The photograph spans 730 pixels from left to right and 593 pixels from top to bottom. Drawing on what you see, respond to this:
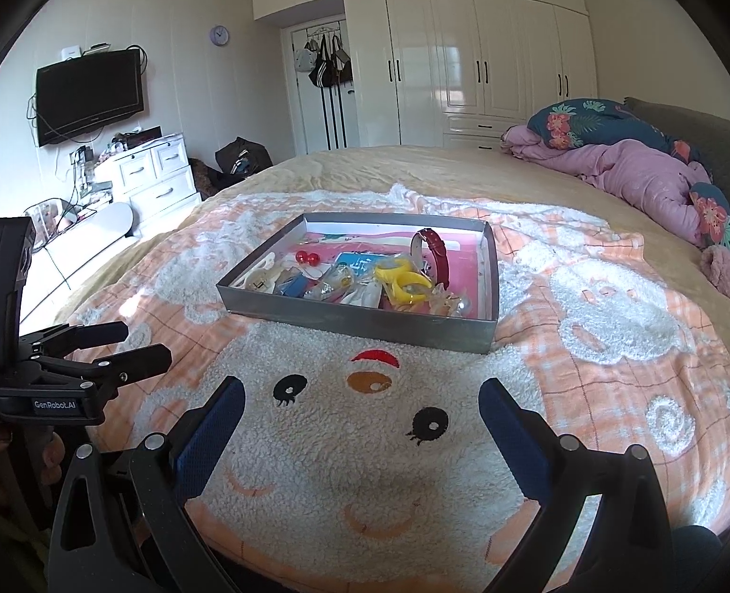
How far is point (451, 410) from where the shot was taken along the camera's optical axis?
197mm

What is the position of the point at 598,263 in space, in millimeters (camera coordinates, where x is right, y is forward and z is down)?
(330, 310, -48)

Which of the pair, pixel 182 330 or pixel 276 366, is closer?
pixel 276 366

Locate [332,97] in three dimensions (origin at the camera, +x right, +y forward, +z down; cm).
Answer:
(-36.9, 280.9, -234.5)

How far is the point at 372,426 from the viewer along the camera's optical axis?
19.2 cm

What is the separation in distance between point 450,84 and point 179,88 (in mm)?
2267

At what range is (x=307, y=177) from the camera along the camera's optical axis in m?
0.951

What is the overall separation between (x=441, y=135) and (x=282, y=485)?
2.829m

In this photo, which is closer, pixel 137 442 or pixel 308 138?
pixel 137 442

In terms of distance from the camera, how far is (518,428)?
73 millimetres

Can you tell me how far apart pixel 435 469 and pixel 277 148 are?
346.0cm

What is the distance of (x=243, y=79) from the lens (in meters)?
2.052

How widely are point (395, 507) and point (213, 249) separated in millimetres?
511

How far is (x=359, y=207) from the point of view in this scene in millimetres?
598

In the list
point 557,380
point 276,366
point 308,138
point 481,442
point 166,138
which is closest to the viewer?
point 481,442

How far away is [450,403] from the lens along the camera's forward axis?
202 mm

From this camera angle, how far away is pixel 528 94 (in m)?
1.840

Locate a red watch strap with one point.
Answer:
(435, 255)
